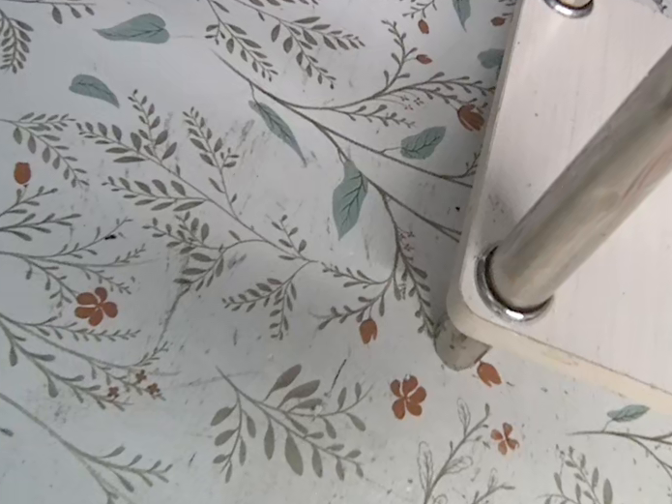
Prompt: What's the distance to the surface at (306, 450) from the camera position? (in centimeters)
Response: about 26.4 cm

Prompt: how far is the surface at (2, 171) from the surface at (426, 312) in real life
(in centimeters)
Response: about 18.5 cm

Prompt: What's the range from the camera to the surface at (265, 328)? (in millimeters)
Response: about 281 mm

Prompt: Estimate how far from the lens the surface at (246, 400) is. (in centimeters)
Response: about 26.8 cm

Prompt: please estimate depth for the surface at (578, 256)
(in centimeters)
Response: about 19.4 cm

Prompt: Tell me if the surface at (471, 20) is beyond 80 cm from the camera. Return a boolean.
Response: false

